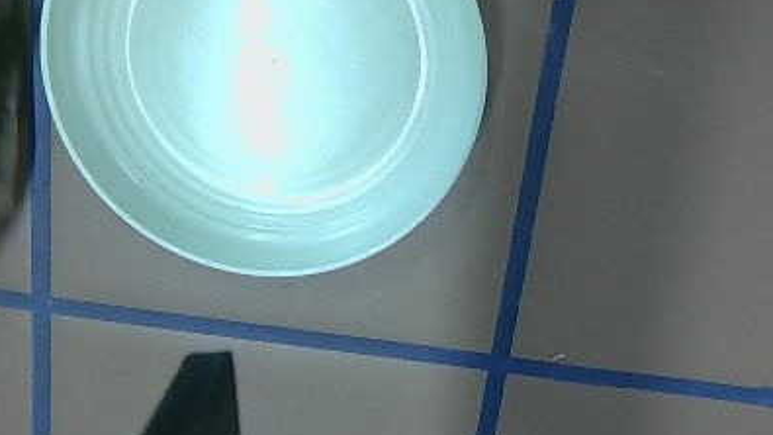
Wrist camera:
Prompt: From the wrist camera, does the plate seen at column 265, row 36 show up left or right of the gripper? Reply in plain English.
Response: Relative to the end effector, the plate seen at column 265, row 36 falls on the left.

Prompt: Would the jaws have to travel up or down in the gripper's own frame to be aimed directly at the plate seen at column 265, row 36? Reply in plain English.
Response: To aim directly at the plate seen at column 265, row 36, the end effector must shift, in its own frame, up.

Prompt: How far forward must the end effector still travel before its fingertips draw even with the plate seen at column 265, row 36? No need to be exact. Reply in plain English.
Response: The approach-axis offset between the TCP and the plate seen at column 265, row 36 is 27 centimeters.

